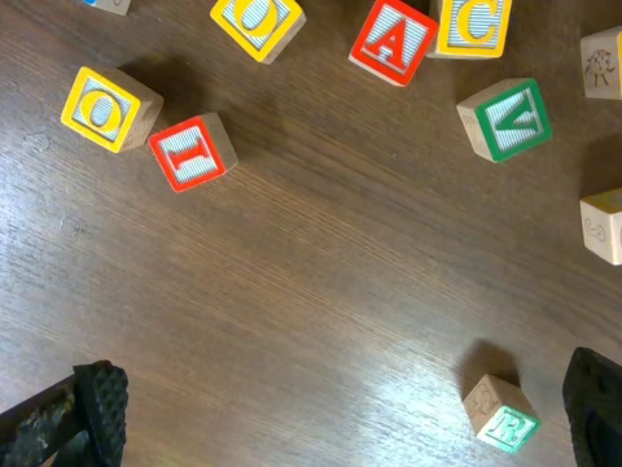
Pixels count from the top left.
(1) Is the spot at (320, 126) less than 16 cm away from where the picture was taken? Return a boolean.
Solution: false
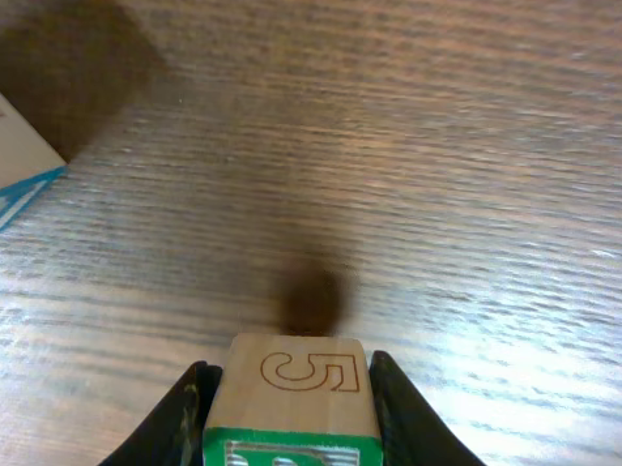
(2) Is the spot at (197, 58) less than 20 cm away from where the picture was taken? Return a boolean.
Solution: true
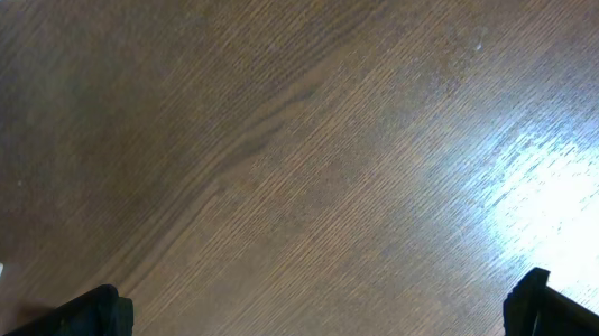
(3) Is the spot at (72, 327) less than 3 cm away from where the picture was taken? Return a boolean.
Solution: false
